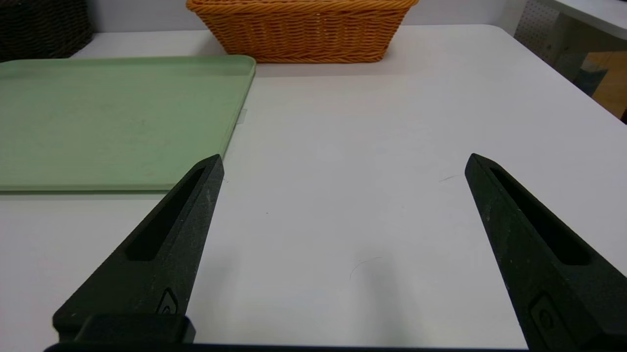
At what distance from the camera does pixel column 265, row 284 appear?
Approximately 20.0 cm
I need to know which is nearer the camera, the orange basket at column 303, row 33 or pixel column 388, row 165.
Pixel column 388, row 165
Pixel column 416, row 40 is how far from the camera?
Approximately 51.1 cm
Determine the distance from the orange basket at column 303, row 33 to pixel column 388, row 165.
Approximately 23.2 cm
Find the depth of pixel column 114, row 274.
Approximately 6.8 cm
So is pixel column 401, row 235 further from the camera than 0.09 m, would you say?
Yes
